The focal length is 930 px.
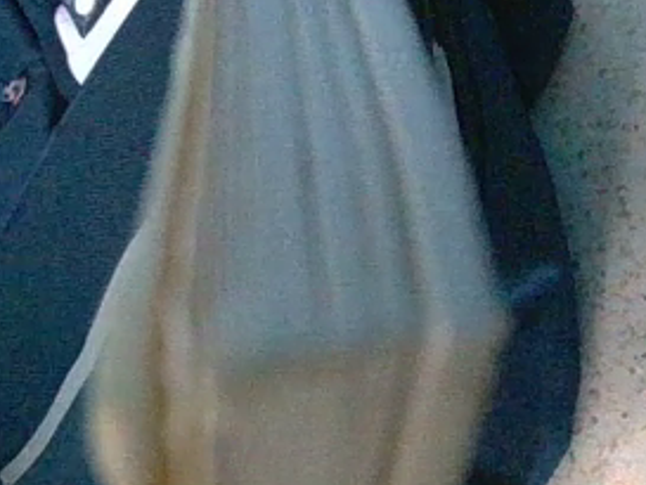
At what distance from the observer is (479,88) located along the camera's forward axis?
0.799 ft

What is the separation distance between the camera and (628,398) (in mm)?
248

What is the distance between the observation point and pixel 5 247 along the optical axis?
39.1cm

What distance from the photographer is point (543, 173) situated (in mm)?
251

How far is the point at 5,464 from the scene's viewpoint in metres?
0.377

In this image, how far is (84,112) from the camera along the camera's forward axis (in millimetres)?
354

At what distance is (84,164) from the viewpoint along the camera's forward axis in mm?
348

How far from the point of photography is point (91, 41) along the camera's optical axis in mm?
380

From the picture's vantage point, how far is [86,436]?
1.095 feet

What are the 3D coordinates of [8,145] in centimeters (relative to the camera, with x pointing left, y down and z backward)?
(14.7, -4.5, -42.1)

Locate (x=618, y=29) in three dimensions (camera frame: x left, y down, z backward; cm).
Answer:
(-8.0, -5.8, -25.9)

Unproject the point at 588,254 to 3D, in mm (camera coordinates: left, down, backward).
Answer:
(-72, 3, -260)
